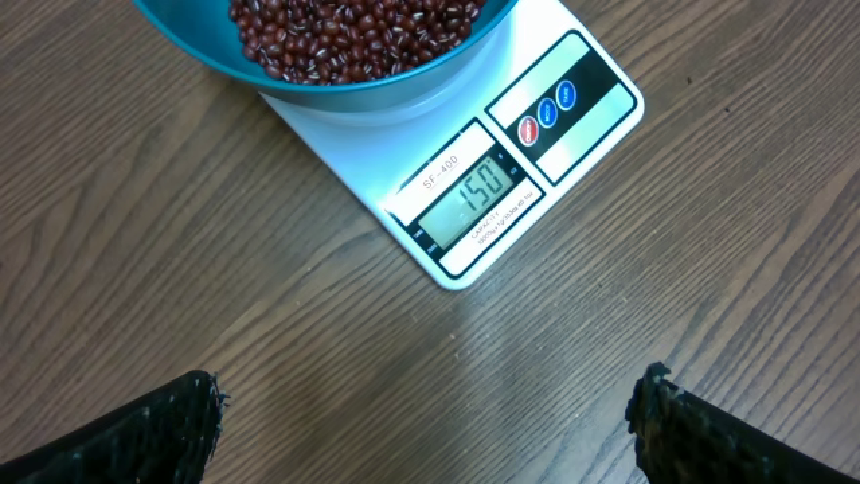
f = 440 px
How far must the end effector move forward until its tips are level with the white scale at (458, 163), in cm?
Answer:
15.2 centimetres
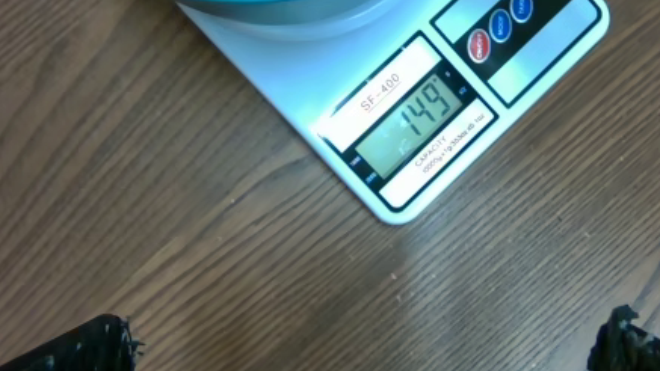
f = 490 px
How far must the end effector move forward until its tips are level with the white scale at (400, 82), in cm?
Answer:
15.2 centimetres
